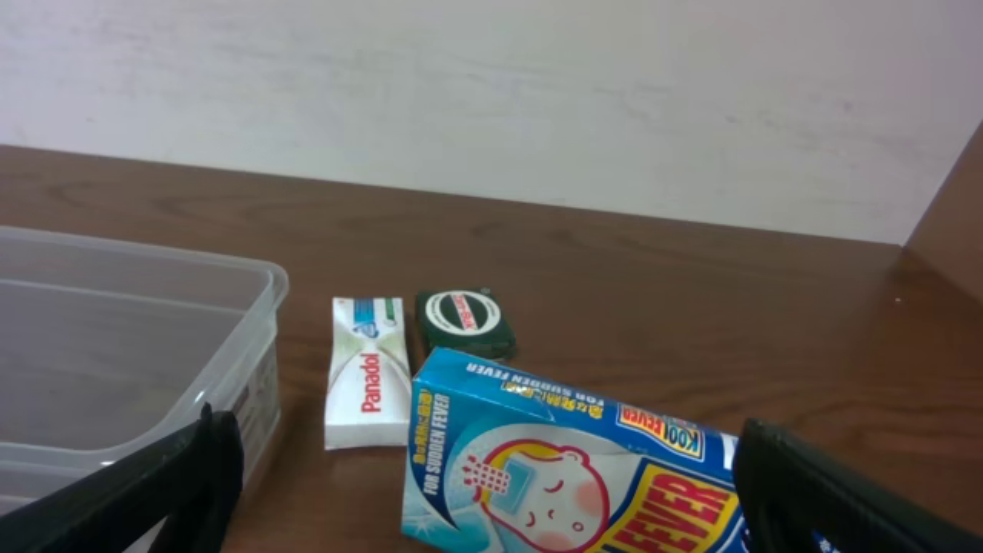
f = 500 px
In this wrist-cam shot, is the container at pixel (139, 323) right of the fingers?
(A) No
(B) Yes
(A)
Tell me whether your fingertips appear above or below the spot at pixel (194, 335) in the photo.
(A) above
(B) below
(B)
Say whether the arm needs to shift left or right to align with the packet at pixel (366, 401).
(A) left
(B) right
(A)
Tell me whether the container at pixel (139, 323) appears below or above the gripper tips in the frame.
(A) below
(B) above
(B)
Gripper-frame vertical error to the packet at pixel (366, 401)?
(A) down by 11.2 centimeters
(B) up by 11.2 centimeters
(A)
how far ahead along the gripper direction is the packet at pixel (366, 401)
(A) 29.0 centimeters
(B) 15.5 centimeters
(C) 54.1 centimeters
(B)
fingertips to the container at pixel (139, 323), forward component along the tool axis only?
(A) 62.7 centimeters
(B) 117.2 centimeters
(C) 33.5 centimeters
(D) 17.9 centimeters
(D)
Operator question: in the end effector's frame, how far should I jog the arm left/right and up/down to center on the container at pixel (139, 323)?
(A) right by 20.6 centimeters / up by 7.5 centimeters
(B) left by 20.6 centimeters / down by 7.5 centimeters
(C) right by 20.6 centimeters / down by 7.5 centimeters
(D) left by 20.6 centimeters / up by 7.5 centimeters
(B)
